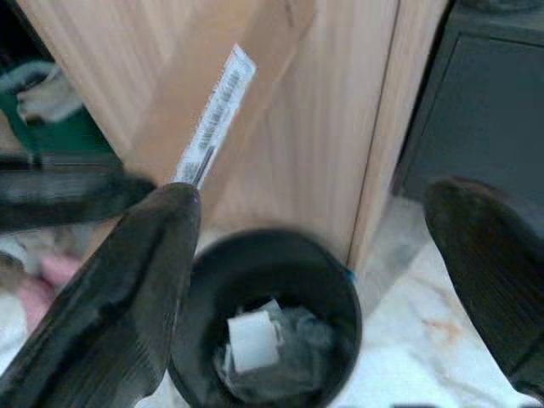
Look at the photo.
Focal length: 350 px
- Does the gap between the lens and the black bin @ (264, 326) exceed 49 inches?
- Nope
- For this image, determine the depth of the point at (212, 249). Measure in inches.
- 21.9 inches
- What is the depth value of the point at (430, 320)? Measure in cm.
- 71.6 centimeters
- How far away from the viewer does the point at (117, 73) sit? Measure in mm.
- 530 millimeters
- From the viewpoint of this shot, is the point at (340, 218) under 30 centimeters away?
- Nope
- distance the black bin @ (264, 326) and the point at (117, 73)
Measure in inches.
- 20.2 inches
